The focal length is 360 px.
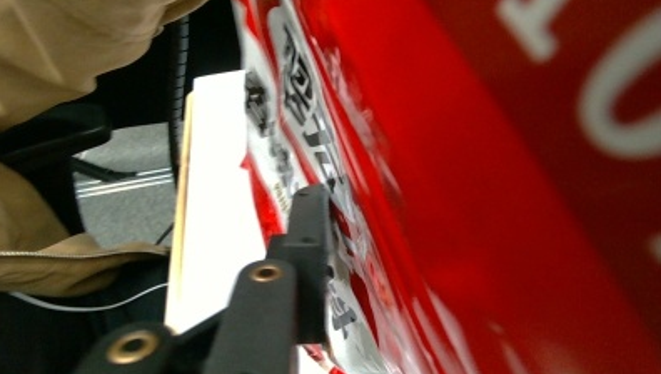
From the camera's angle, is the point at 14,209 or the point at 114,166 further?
the point at 114,166

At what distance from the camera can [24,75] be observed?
0.260 m

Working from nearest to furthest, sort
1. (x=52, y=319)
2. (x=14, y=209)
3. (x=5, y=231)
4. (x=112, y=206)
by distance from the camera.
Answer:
(x=52, y=319) < (x=5, y=231) < (x=14, y=209) < (x=112, y=206)

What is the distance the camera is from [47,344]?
0.267 metres

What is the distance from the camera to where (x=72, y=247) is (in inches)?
12.91

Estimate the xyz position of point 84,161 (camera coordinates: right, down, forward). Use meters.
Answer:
(-0.939, -0.099, 1.353)

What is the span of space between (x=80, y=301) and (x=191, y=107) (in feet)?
0.790

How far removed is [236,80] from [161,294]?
0.924 feet

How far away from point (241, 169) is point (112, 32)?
15.3 cm

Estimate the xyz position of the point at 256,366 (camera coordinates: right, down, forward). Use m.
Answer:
(-0.010, 0.024, 0.048)

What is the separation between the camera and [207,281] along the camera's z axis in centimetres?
26.2

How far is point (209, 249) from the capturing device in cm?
28.2

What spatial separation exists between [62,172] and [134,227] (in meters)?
0.830

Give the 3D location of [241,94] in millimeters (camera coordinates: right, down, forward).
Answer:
(-113, -117, 455)

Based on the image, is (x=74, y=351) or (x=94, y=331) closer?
(x=74, y=351)

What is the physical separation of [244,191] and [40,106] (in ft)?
0.587

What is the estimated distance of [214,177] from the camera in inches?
13.53

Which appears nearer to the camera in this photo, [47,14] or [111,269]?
[47,14]

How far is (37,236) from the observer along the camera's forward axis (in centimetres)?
34.3

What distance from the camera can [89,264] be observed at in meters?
0.327

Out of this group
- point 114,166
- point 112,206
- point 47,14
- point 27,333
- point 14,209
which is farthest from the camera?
point 114,166

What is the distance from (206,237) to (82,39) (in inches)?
6.51

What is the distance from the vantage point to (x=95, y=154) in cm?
146.1
